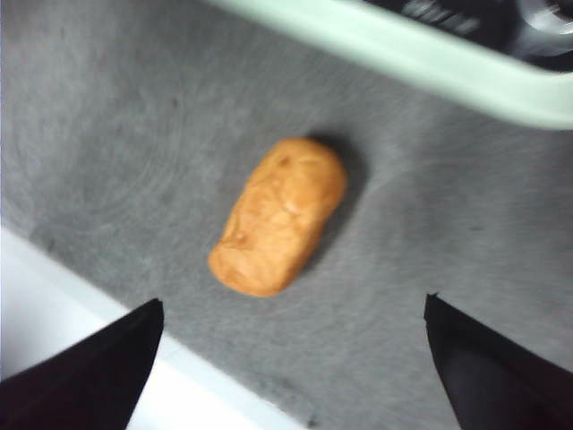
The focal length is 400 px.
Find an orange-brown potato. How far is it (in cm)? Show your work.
Position in the image: (293, 190)
Edge pixels: (239, 291), (319, 144)
Size in pixels = sqrt((319 - 239)^2 + (291 - 144)^2) = 167 px
Actual size: about 8.7 cm
Depth = focal length * actual size / size in pixels = 400 * 8.7 / 167 = 20.8 cm
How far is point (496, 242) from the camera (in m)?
0.216
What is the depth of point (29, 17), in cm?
30.2
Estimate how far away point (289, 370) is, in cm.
24.8
